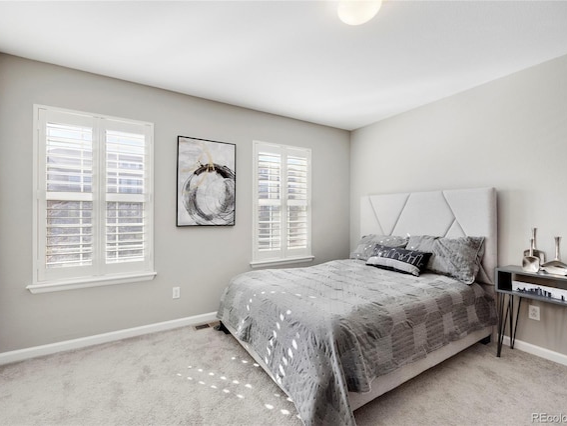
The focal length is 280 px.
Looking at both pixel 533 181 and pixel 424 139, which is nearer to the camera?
pixel 533 181

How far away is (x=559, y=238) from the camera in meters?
2.34

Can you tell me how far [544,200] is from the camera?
252 cm

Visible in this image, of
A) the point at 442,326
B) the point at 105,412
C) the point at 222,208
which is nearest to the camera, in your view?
the point at 105,412

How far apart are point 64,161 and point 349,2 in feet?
8.56

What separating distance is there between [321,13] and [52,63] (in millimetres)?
2373

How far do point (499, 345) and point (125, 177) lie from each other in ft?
12.2

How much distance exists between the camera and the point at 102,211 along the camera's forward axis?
2638mm

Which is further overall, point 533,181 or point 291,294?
point 533,181

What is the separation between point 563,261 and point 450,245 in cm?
80

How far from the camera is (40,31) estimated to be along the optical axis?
202 centimetres

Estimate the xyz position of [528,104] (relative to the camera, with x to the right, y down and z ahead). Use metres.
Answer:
(2.22, -0.98, 2.62)

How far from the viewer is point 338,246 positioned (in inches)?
172

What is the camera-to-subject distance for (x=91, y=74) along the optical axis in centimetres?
263

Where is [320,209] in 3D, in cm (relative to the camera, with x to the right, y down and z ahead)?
(55, -5, 418)

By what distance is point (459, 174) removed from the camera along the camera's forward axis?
3.13m

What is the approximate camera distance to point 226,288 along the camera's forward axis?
3.11 metres

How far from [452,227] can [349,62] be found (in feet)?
6.51

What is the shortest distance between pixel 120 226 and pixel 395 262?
2.78 m

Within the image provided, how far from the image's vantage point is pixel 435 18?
1.94m

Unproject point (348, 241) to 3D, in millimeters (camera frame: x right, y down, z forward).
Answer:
(1032, 452, 4497)

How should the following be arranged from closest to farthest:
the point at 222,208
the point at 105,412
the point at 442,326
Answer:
the point at 105,412, the point at 442,326, the point at 222,208

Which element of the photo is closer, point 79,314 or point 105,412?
point 105,412
